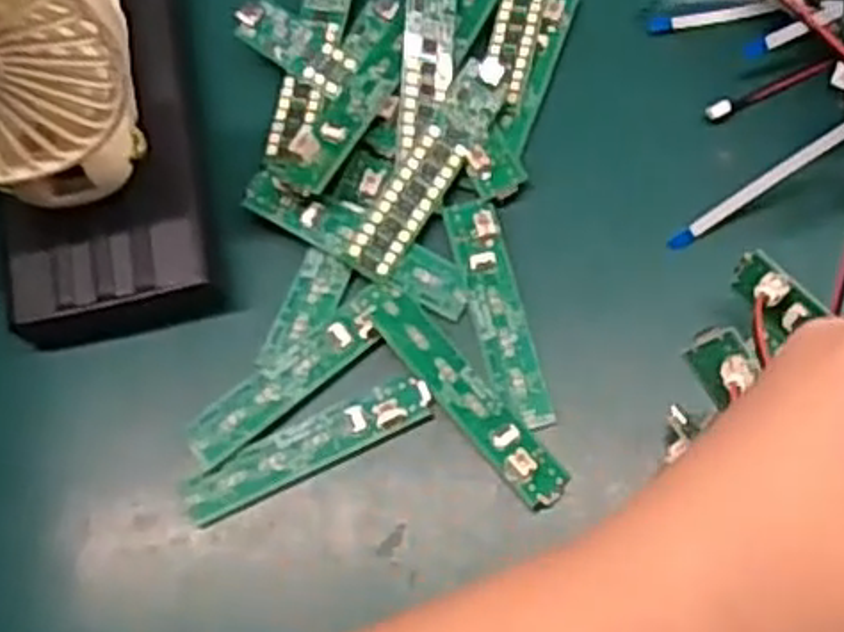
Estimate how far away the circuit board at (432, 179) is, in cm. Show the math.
Edges: (503, 66), (360, 273)
Physical size ≈ 8.6 cm
Size in pixels = √((503 - 360)² + (273 - 66)²) = 252 px
Focal length ≈ 1090 px
Depth = focal length × physical size / size in pixels = 1090 × 8.6 / 252 = 37.2 cm
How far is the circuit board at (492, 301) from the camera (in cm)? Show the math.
Edges: (465, 200), (530, 429)
Physical size ≈ 7.9 cm
Size in pixels = √((530 - 465)² + (429 - 200)²) = 238 px
Depth = focal length × physical size / size in pixels = 1090 × 7.9 / 238 = 36.2 cm
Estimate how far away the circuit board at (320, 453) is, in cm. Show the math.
Edges: (184, 505), (426, 388)
Physical size ≈ 8.7 cm
Size in pixels = √((426 - 184)² + (505 - 388)²) = 269 px
Depth = focal length × physical size / size in pixels = 1090 × 8.7 / 269 = 35.3 cm
